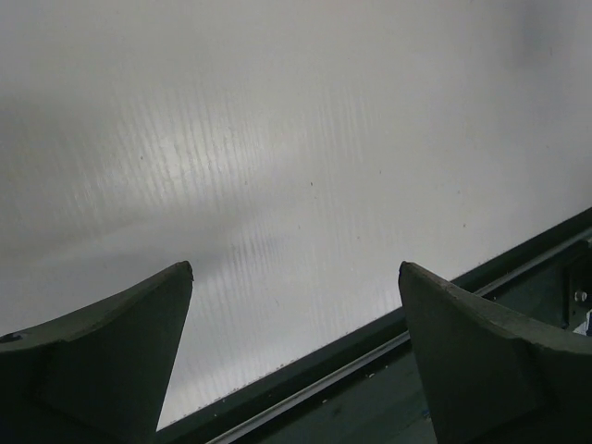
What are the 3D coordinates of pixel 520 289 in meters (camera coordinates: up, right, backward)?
(-0.060, 0.214, -0.347)

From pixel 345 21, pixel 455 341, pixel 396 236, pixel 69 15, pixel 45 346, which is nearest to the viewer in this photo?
pixel 45 346

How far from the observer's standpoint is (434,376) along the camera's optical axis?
0.112 metres

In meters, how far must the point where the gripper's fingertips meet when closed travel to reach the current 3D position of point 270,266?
0.057

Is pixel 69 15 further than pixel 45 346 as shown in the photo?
Yes

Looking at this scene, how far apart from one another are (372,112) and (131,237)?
0.157 meters

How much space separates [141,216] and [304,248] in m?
0.092

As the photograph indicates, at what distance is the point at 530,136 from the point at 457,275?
5.81 inches

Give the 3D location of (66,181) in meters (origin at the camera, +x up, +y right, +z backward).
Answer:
(0.019, -0.096, -0.148)

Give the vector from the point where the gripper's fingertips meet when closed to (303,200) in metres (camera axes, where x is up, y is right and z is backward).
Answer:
(0.033, 0.005, -0.060)

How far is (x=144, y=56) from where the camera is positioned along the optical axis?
6.17 inches

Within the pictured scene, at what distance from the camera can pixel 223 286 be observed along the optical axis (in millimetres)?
191

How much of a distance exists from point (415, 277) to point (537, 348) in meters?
0.067

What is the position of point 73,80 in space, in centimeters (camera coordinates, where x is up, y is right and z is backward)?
(5.9, -9.1, -14.5)

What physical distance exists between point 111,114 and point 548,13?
1.197ft

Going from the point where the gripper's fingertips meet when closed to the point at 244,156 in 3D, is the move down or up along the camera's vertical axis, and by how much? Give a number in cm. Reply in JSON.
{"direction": "up", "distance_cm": 5.4}

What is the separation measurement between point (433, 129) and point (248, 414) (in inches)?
8.80

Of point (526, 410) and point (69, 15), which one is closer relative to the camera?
point (526, 410)

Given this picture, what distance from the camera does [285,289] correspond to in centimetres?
21.1

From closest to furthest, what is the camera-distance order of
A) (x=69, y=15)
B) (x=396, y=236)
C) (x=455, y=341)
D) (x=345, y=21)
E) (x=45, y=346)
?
(x=45, y=346) < (x=455, y=341) < (x=69, y=15) < (x=345, y=21) < (x=396, y=236)

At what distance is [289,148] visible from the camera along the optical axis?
20.0 cm

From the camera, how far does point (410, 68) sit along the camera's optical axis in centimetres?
23.8

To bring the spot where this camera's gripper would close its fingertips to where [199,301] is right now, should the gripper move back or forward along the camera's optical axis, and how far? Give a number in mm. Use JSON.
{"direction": "forward", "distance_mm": 36}

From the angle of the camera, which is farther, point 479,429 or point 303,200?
point 303,200

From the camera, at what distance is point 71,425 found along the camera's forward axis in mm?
72

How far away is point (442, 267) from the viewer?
284 mm

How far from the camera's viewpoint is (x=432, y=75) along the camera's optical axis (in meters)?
0.249
